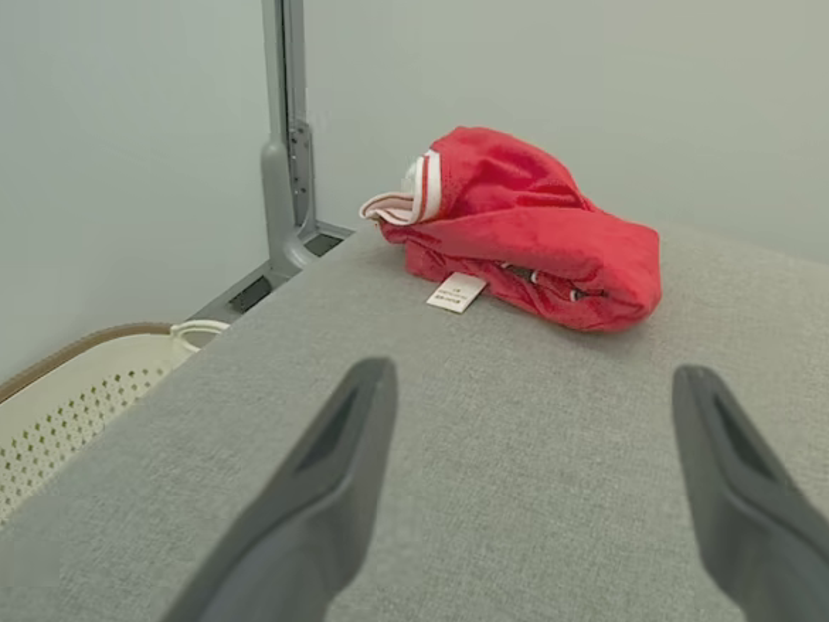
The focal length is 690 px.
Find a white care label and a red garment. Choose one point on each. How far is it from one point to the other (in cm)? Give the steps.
White care label: pixel (459, 288), depth ~ 42.8 cm
Red garment: pixel (491, 217), depth ~ 40.4 cm
Offset across the image ~ 4.4 cm
Depth offset = 42.8 - 40.4 = 2.4 cm
Distance = sqrt(offset across the image**2 + depth offset**2) = sqrt(4.4**2 + 2.4**2) = 5.0 cm
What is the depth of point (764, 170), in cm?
85.2
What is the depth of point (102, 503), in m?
0.293
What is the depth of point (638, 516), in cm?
30.0
